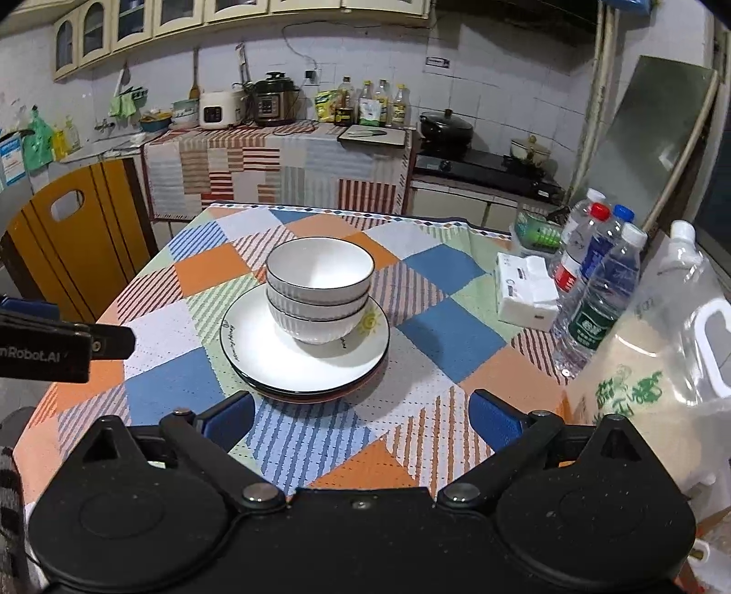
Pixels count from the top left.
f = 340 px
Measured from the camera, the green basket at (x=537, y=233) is 559 millimeters away.
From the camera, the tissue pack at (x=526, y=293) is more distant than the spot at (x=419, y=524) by 428 millimeters.
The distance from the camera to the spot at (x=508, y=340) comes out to 471 millimeters.
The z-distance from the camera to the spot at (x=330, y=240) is 416 millimeters.
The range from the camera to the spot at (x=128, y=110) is 1445 millimeters.
